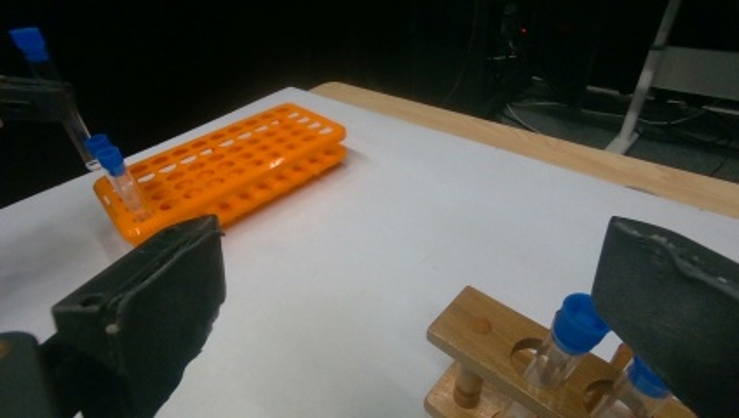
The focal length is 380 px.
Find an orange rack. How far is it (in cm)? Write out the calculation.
Pixel: (239, 166)
Endpoints: (114, 221), (343, 128)
Span in pixels = √((343 - 114)² + (221 - 128)²) = 247 px
Physical span ≈ 23.9 cm
Distance = focal length · physical span / span in pixels = 380 · 23.9 / 247 = 36.8 cm
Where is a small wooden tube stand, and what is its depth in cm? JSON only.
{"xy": [488, 337], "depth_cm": 16.8}
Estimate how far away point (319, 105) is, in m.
0.601
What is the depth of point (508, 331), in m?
0.169
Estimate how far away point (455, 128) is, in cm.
54.4
